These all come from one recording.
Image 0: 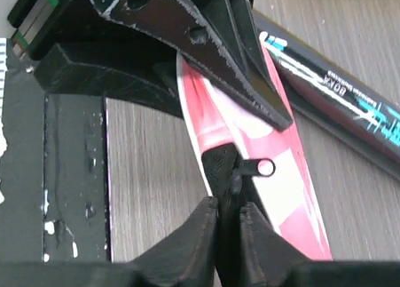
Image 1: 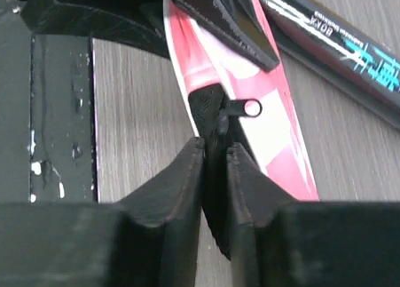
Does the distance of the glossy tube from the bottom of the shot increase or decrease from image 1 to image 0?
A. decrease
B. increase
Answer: A
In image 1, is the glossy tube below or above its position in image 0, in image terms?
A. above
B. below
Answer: A
